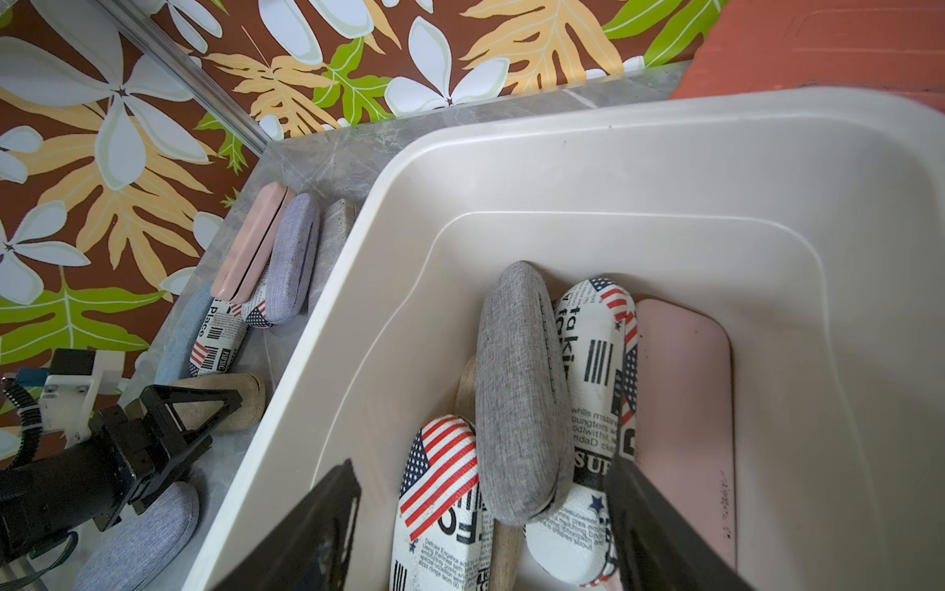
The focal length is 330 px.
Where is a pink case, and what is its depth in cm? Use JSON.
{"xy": [247, 249], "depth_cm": 42.1}
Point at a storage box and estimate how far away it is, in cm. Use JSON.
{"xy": [756, 208], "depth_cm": 14.9}
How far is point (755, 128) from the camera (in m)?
0.125
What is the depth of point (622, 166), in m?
0.159
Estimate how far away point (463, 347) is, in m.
0.273
